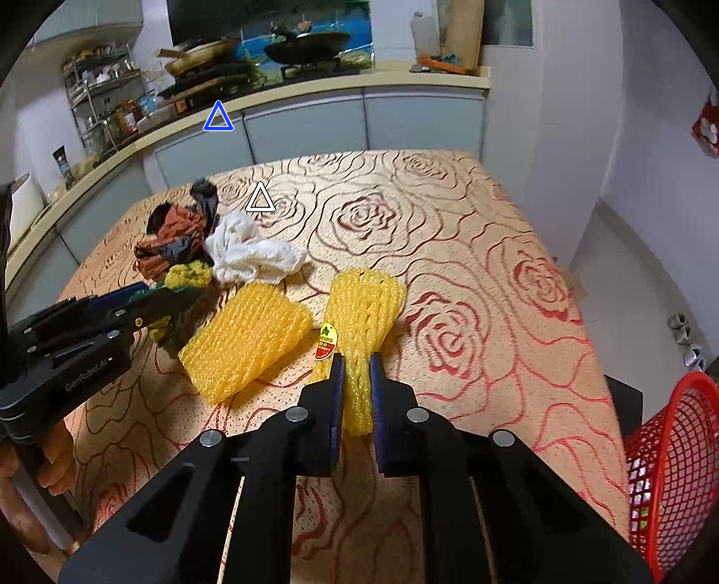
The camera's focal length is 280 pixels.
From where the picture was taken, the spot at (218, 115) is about 0.632 m away.
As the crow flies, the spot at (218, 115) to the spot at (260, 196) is 0.611 m.
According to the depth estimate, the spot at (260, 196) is 0.312 m from the camera.
